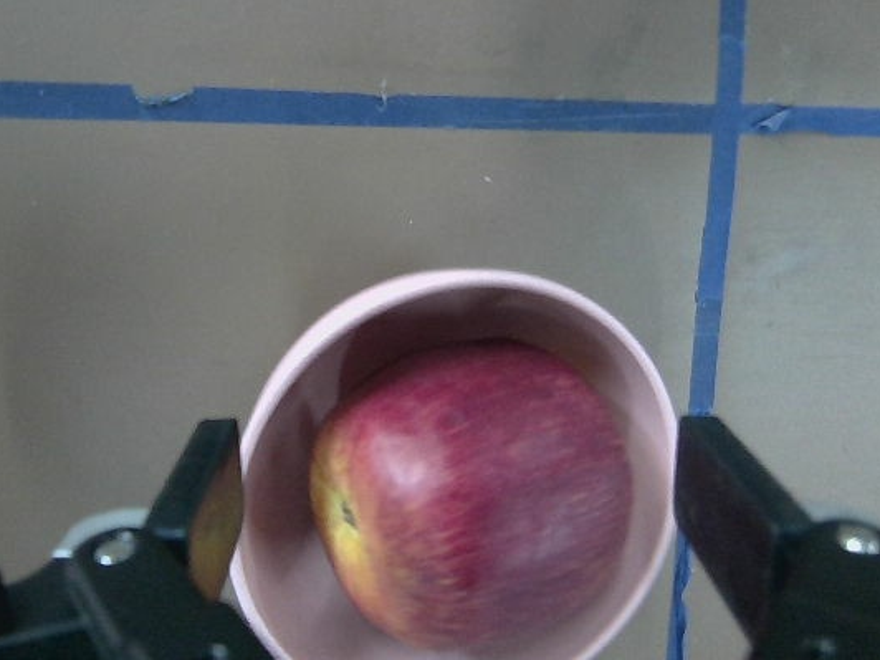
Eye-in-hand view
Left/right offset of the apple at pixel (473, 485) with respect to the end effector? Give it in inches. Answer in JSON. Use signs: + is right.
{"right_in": 0.2}
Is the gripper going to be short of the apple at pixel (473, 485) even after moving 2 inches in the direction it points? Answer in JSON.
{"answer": false}
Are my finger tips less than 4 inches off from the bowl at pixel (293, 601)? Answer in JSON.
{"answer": true}
